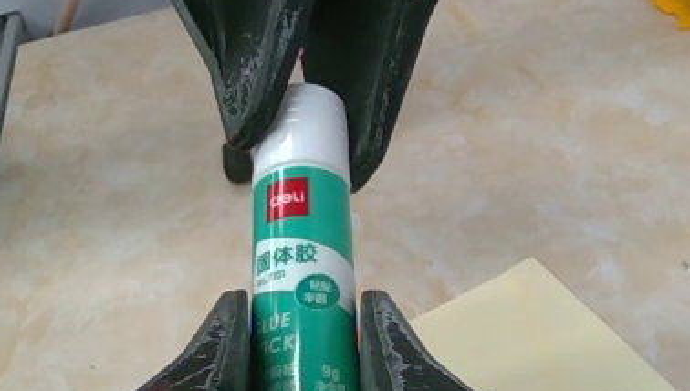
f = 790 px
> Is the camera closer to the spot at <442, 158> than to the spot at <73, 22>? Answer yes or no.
yes
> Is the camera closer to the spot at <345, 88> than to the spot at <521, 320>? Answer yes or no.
yes
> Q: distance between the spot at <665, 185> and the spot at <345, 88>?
0.342 metres
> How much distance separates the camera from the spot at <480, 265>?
0.436 metres
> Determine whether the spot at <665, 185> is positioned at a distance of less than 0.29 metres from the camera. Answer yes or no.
no
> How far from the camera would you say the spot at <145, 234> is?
0.497 metres
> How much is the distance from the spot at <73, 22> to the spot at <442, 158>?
0.443 metres
